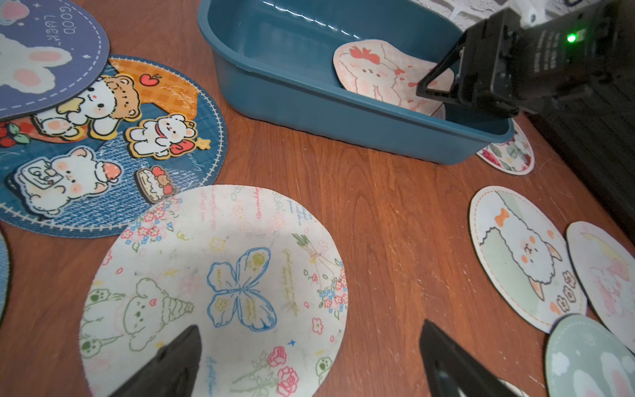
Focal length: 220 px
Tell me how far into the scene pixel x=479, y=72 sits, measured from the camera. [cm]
The camera is 22.8 cm from pixel x=479, y=72.
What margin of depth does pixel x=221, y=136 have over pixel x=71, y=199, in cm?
Something like 5.8 cm.
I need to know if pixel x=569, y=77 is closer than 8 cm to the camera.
no
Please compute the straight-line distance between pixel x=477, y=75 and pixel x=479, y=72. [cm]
Close to 0.4 cm.
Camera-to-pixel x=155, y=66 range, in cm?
23.0 cm.
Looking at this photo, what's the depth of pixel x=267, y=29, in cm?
30.9 cm or so.
